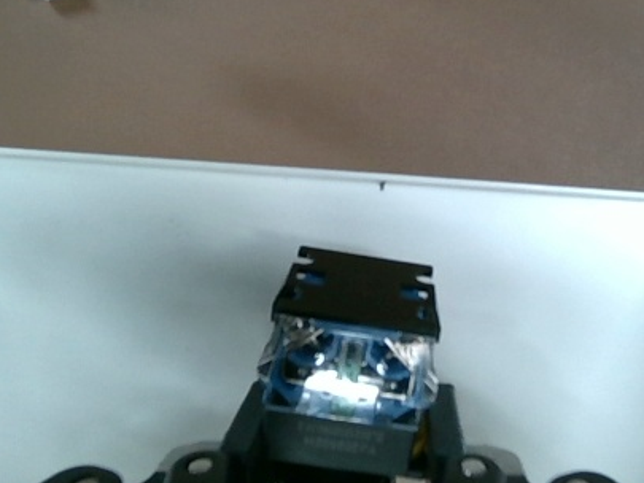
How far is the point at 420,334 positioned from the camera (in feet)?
0.44

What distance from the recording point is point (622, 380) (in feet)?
0.55

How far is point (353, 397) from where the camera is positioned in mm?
135

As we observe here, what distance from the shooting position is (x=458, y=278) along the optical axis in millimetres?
174

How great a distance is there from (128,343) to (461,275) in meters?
0.11

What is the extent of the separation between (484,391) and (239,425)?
0.07 meters

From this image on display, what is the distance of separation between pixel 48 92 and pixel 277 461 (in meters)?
0.38

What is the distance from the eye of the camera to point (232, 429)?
140mm

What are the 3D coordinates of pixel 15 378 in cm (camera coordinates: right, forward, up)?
(-9.9, 21.6, -4.4)

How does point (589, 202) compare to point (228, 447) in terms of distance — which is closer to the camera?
point (228, 447)

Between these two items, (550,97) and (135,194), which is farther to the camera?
(550,97)

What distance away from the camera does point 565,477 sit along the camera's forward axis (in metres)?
0.11

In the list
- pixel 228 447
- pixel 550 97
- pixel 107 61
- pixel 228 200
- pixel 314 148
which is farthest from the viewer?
pixel 107 61

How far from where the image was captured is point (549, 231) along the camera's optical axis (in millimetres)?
163

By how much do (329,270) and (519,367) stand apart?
6.5cm

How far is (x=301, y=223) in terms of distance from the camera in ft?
0.59

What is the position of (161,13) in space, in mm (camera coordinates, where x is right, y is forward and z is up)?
(-108, 419, 154)

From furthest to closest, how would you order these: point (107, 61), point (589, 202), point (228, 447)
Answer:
point (107, 61)
point (589, 202)
point (228, 447)

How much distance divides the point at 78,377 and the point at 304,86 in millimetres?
247

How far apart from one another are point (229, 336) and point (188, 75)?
10.66 inches

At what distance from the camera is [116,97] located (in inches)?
16.96

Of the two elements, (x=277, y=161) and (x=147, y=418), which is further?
(x=277, y=161)

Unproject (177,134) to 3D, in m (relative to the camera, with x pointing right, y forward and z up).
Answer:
(-0.096, 0.423, 0.073)
